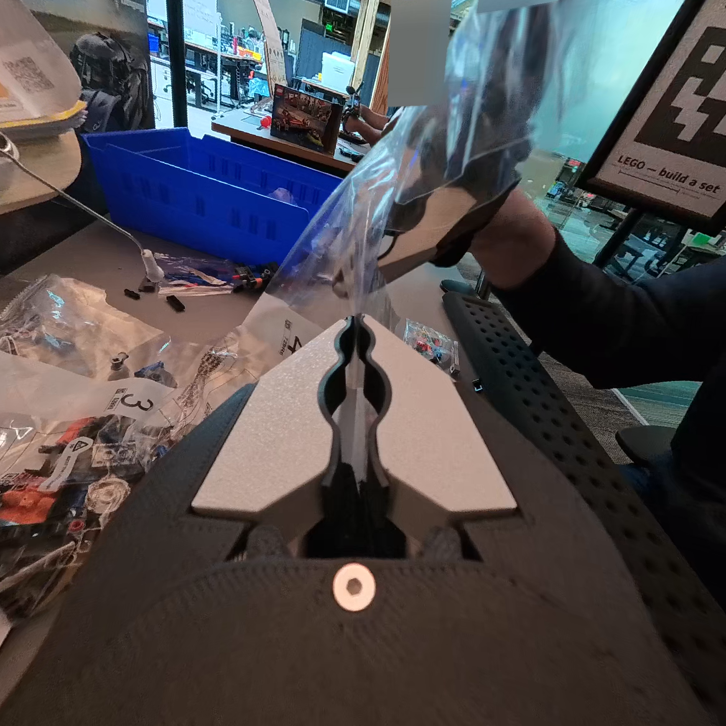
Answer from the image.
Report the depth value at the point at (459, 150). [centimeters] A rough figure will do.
I'd estimate 20 centimetres.
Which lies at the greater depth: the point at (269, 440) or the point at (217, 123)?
That would be the point at (217, 123).
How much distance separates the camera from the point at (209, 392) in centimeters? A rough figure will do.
Roughly 27 centimetres.
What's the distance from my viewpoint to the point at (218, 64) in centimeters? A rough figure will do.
The depth is 433 centimetres.
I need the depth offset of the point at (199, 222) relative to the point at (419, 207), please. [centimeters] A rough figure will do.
It's 21 centimetres deeper.
